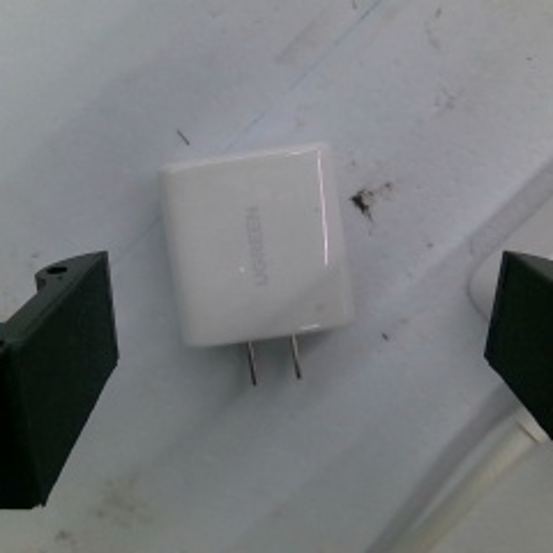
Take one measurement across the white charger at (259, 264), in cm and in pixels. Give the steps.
Actual span: about 4.5 cm
Edges: (243, 156), (270, 338)
Span in pixels = sqrt((270 - 243)^2 + (338 - 156)^2) = 184 px
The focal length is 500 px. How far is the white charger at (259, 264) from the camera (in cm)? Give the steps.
Distance = focal length * actual span / span in pixels = 500 * 4.5 / 184 = 12.2 cm
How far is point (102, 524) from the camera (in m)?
0.160
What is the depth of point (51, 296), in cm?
8.8
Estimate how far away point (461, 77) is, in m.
0.149
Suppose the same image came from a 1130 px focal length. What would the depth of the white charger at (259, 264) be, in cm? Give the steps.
Distance = focal length * actual span / span in pixels = 1130 * 4.5 / 184 = 27.6 cm
